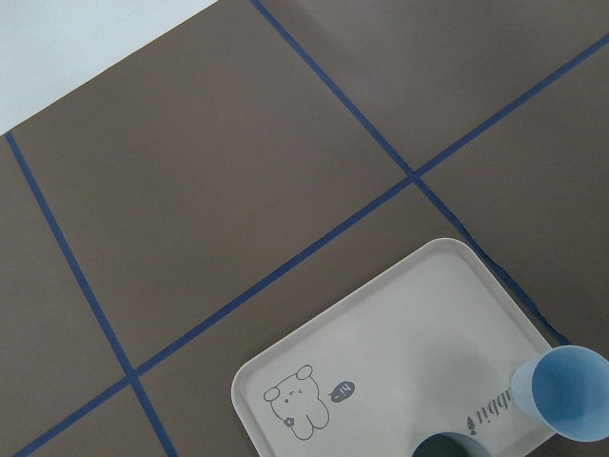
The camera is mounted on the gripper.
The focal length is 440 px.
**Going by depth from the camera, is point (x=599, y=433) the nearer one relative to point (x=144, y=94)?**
Yep

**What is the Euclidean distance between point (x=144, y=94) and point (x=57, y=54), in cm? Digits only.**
30.6

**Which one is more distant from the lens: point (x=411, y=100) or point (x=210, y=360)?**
point (x=411, y=100)

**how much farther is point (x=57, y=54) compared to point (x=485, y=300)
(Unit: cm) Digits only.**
30.8

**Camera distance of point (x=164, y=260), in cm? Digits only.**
53.6

